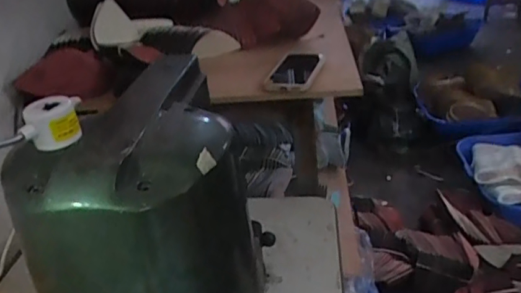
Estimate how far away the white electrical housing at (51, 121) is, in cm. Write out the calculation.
Opposite edges: (19, 129), (81, 129)
True size ≈ 5.4 cm
Apparent size = 81 - 19 = 62 px
Focal length ≈ 490 px
Distance from the camera = focal length * true size / apparent size = 490 * 5.4 / 62 = 42.7 cm
